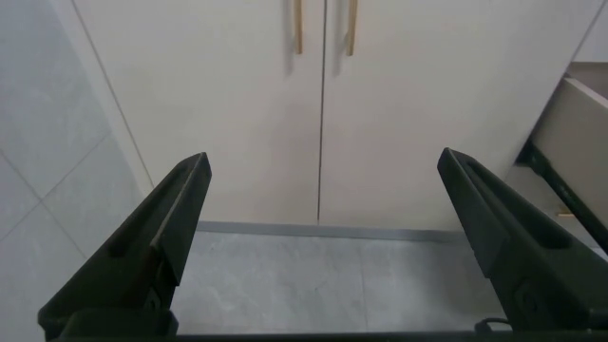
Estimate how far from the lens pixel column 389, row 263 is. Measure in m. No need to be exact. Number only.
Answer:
0.86
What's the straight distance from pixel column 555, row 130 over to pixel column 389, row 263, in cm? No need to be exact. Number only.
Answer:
50
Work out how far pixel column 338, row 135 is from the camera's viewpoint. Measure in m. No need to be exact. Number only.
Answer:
0.63
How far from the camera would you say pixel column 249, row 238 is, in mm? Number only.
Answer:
923
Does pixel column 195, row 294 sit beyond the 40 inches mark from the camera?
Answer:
no
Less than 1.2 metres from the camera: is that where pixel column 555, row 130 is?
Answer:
yes
